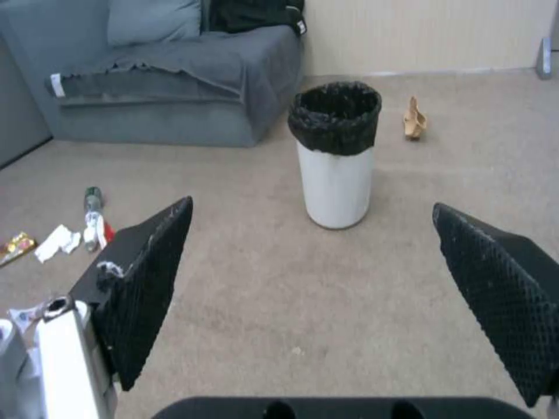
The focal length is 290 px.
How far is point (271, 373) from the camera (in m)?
0.574
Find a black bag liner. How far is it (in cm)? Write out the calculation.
Location: (332, 120)
Endpoints: (290, 107), (377, 124)
Size in pixels = √((377 − 290)² + (124 − 107)²) = 89 px
Physical size ≈ 22.1 cm
Depth = focal length × physical size / size in pixels = 290 × 22.1 / 89 = 72.0 cm
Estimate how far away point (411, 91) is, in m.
1.424
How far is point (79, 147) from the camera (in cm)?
159.8
